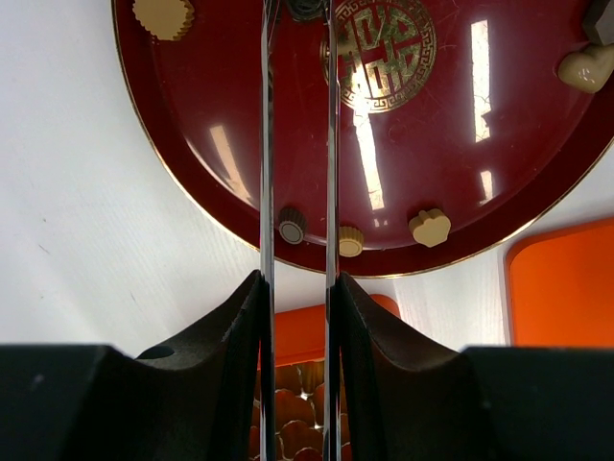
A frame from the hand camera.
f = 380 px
Operator: For the cream heart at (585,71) to come late in a sideways sweep across the picture, which side should the sweep start on, left or right?
Robot: Left.
Operator: Would rotating the camera to the right push the cream heart further from the centre of view?
Robot: No.
